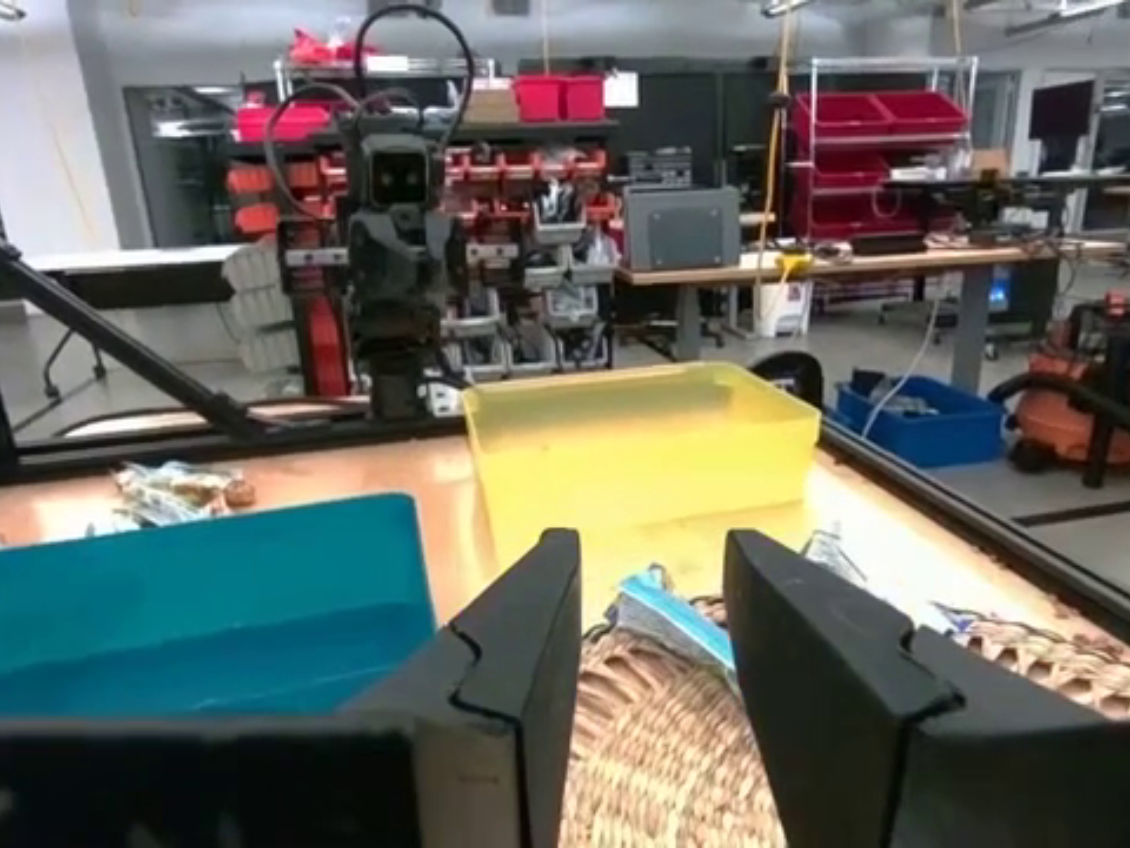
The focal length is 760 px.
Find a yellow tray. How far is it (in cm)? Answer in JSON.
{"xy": [627, 448], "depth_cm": 52.4}
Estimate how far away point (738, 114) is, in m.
4.56
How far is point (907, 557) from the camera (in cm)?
48.4
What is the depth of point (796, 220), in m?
4.29
